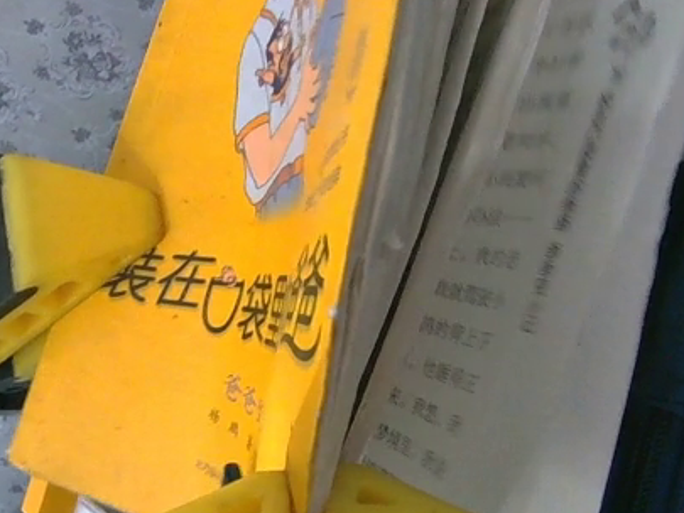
In this image, which is closer: the spot at [120, 63] or the spot at [237, 294]?
spot at [237, 294]

I'd like to know which is nearer the camera: the spot at [267, 512] or the spot at [215, 333].
spot at [267, 512]

Depth of the spot at [276, 85] from the viewer, in cm?
14.7

Say the depth of the spot at [39, 475]. I need it in cm.
16.1

I want to know how far the spot at [98, 10] is from the camera. I need it in cm.
48.7

I'm wondering how far the spot at [120, 63] is from the spot at [267, 512]. I need it in cm.
49.9

